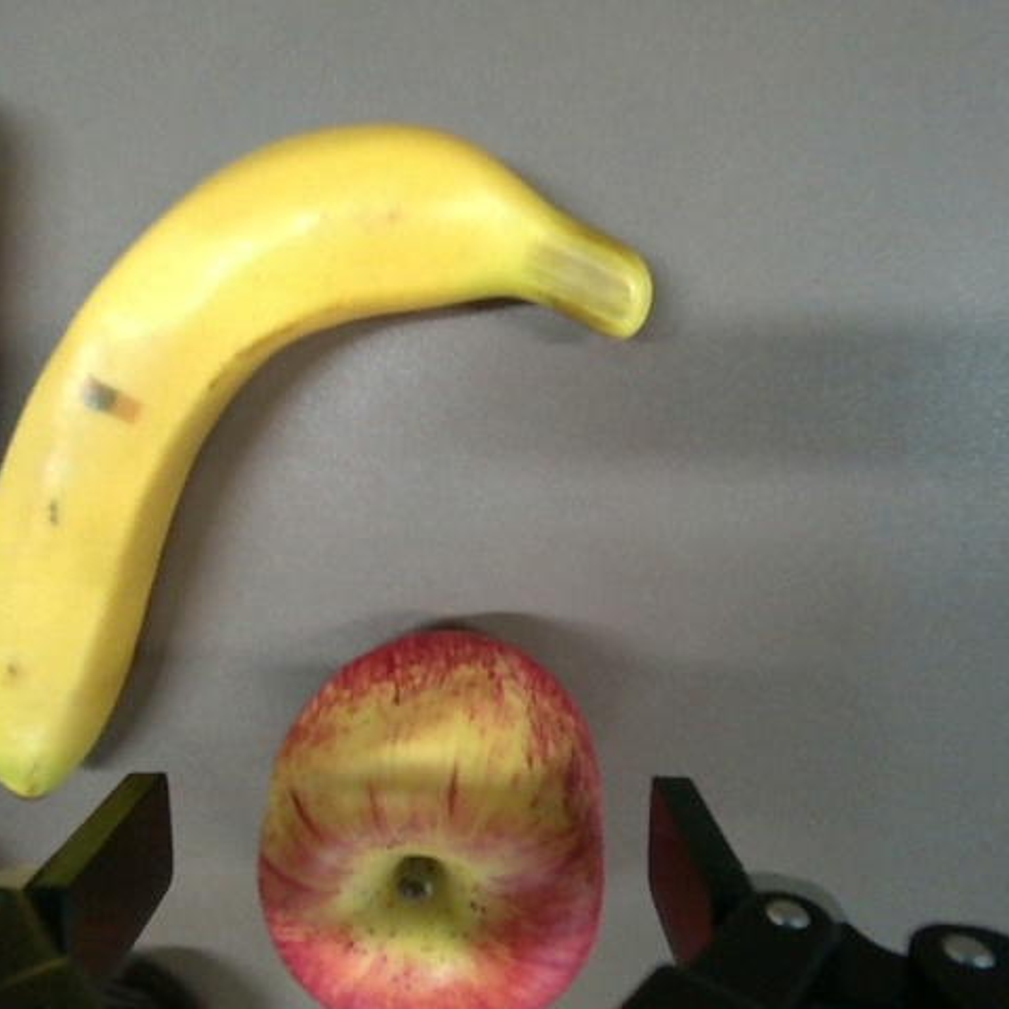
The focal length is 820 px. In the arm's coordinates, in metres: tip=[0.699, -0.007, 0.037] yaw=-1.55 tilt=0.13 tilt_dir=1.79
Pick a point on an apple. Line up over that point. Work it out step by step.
Apple: pixel (429, 841)
Spot straight below the gripper: (409, 821)
Gap right in the image ≈ 0.007 m
Gap up in the image ≈ 0.009 m (as if seen from straight overhead; perspective puts the point's pixel below the landing spot)
Image right, in the arm's axes = (cos(yaw), sin(yaw)) = (cos(-1.55), sin(-1.55)) = (0.021, -1.000)
Image up, in the arm's axes = (-sin(yaw), cos(yaw)) = (1.000, 0.021)
Move = gap right × image right + gap up × image up = 0.007 × (0.021, -1.000) + 0.009 × (1.000, 0.021) = (0.009, -0.007) m
New position = tip + move = (0.699, -0.007) + (0.009, -0.007) = (0.708, -0.014) m
Length of the move = √(0.009² + (-0.007)²) = 0.011 m
Lined up to begin with (within 0.02 m)? 0.011 < 0.02, so yes
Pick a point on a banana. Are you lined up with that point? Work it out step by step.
Banana: pixel (202, 400)
Spot straight below the gripper: (409, 821)
Gap right in the image ≈ -0.043 m
Gap up in the image ≈ 0.086 m
Image right, in the arm's axes = (cos(yaw), sin(yaw)) = (cos(-1.55), sin(-1.55)) = (0.021, -1.000)
Image up, in the arm's axes = (-sin(yaw), cos(yaw)) = (1.000, 0.021)
Move = gap right × image right + gap up × image up = -0.043 × (0.021, -1.000) + 0.086 × (1.000, 0.021) = (0.085, 0.045) m
New position = tip + move = (0.699, -0.007) + (0.085, 0.045) = (0.784, 0.038) m
Length of the move = √(0.085² + 0.045²) = 0.096 m
Lined up (within 0.02 m)? 0.096 ≥ 0.02, so no
